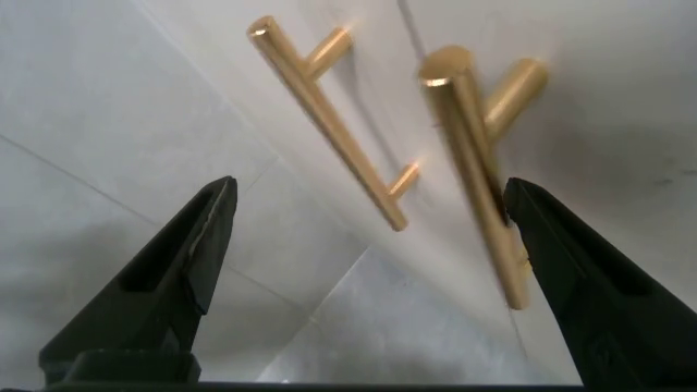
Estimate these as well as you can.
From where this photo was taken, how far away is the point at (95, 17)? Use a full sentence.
From the lens, the point at (95, 17) is about 39.1 centimetres away.

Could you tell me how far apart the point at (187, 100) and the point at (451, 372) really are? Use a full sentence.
The segment joining the point at (187, 100) and the point at (451, 372) has a length of 63.8 centimetres.

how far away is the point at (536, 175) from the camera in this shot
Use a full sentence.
From the viewpoint of this photo, the point at (536, 175) is 13.6 centimetres away.

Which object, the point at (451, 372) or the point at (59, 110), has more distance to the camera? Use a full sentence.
Of the point at (451, 372) and the point at (59, 110), the one with the larger depth is the point at (451, 372).

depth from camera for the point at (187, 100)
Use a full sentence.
The distance between the lens and the point at (187, 100) is 48.8 centimetres.

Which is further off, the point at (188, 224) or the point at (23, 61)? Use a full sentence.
Given the point at (188, 224) and the point at (23, 61), the farther one from the lens is the point at (23, 61).

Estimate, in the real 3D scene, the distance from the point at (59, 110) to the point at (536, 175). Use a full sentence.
Measured in 3D, the distance from the point at (59, 110) to the point at (536, 175) is 50.1 centimetres.

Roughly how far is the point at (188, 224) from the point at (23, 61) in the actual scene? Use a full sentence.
The point at (23, 61) lies at a distance from the point at (188, 224) of about 44.0 centimetres.

